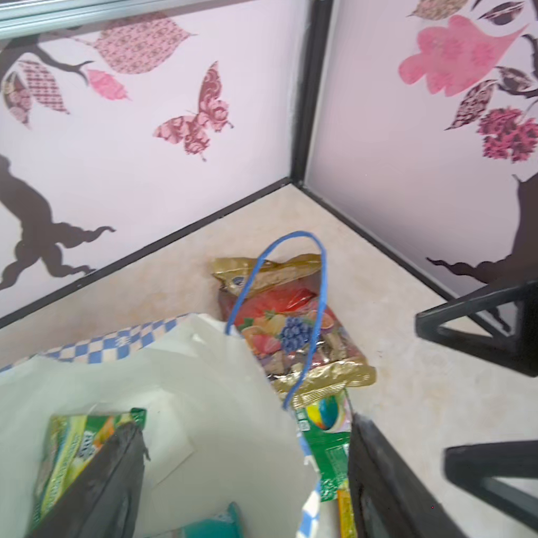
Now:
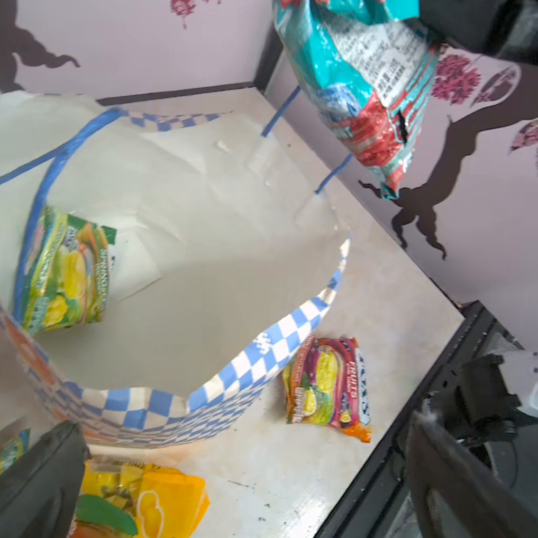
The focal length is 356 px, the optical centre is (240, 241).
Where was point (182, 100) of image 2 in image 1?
[219, 225]
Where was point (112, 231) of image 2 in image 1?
[140, 411]
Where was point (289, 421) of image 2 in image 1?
out of view
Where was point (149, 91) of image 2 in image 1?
[185, 223]
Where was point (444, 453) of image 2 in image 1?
on the gripper
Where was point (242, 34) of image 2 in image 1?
[265, 141]
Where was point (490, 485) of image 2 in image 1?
on the gripper
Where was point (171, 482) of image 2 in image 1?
out of view
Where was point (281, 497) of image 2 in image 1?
out of view
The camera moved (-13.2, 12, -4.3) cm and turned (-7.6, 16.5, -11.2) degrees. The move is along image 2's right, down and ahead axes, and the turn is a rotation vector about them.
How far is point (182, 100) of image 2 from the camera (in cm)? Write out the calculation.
Same point in image 1: (219, 225)
Lens distortion: small, but non-square pixels can throw off triangulation
Depth ≈ 79.1 cm
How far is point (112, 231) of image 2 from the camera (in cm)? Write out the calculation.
Same point in image 1: (140, 411)
Lens distortion: small, but non-square pixels can throw off triangulation
Depth ≈ 48.4 cm
